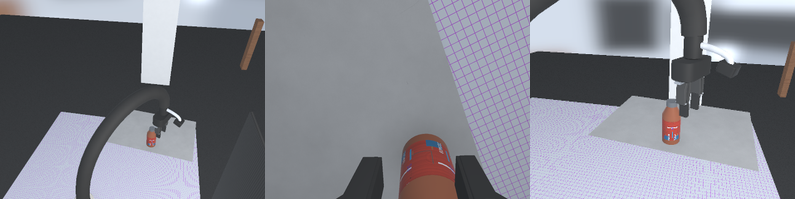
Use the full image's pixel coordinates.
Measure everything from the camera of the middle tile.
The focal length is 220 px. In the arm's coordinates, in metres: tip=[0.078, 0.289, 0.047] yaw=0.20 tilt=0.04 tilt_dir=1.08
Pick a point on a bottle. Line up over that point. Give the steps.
Bottle: at (426, 169)
Where the gripper would land: (416, 114)
Gap right in the picture: about 0.008 m
Gap up in the picture: about -0.023 m
Picture right, in the arm's axes = (cos(yaw), sin(yaw)) = (cos(0.20), sin(0.20)) = (0.980, 0.199)
Picture up, in the arm's axes = (-sin(yaw), cos(yaw)) = (-0.199, 0.980)
Move = gap right * picture right + gap up * picture up = 0.008 * (0.980, 0.199) + (-0.023) * (-0.199, 0.980) = (0.012, -0.021) m
Target = tip + move = (0.078, 0.289) + (0.012, -0.021) = (0.090, 0.268) m
Distance to move = sqrt(0.012^2 + (-0.021)^2) = 0.024 m
Lined up to begin with (within 0.02 m)? 0.024 >= 0.02, so no
